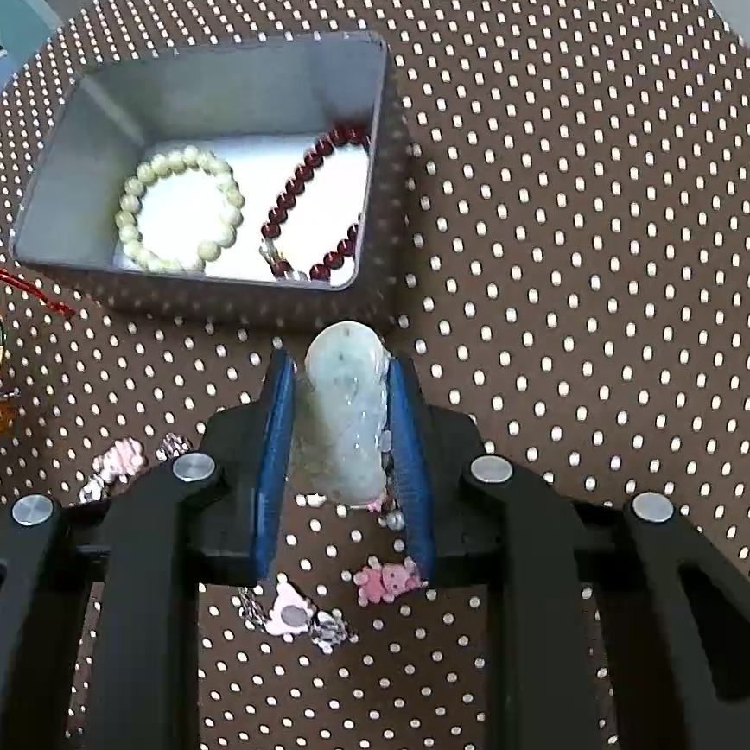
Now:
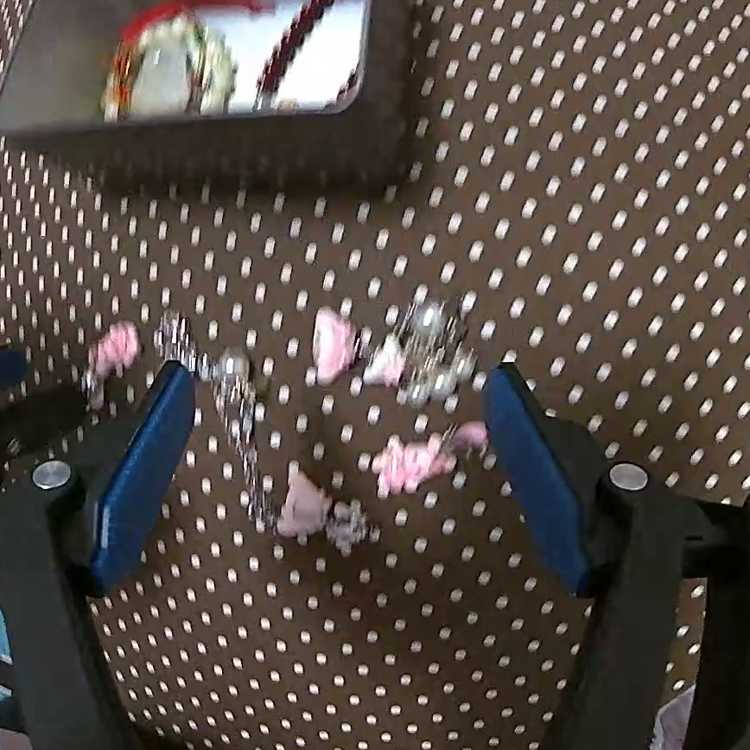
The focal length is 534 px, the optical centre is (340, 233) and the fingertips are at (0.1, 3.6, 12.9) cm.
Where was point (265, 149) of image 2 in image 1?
[266, 299]
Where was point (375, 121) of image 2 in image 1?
[369, 282]
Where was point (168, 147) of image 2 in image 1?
[176, 291]
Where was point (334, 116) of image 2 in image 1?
[332, 291]
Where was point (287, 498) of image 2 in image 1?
[275, 603]
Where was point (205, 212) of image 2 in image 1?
[208, 343]
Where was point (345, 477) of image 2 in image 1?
[328, 589]
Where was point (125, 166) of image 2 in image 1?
[134, 299]
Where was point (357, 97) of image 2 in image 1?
[354, 275]
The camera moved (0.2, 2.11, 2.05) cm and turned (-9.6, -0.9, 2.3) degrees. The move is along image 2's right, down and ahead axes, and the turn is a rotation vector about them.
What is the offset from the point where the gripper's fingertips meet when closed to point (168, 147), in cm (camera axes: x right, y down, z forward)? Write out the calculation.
In image 1: (176, 291)
Lens distortion: too large to triangulate
Depth by eye ≈ 18.2 cm
Right of the camera ≈ -6.2 cm
Down from the camera ≈ -3.1 cm
From the fingertips = (right, down, depth) - fingertips = (-6.2, -3.1, 18.2) - (0.1, 3.6, 12.9) = (-6.3, -6.7, 5.3) cm
Between the fingers? no
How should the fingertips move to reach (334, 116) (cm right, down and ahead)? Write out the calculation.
In image 1: (332, 291)
Lens distortion: small
Corrected for the turn = (332, 291) rotated by (9.6, 0.9, -2.3) degrees = (341, 201)
Shift in y = 201 - 116 = 85 px
Pixels from centre = 201 - 233 = -32 px
Depth = (focal length · move down - pixels from centre · move ahead) / shift = (534 · 2.11 - (-32) · 2.05) / 85 = (1126.74 - (-65.6)) / 85 = 1192.34 / 85 = 14.0 cm
Right of the camera = (x - centre x) · depth / focal length = (334 - 340) · 14.0 / 534 = -0.2 cm
Down from the camera = (y - centre y) · depth / focal length = (116 - 233) · 14.0 / 534 = -3.1 cm
From the fingertips = (right, down, depth) - fingertips = (-0.2, -3.1, 14.0) - (0.1, 3.6, 12.9) = (-0.3, -6.7, 1.1) cm
Between the fingers? no
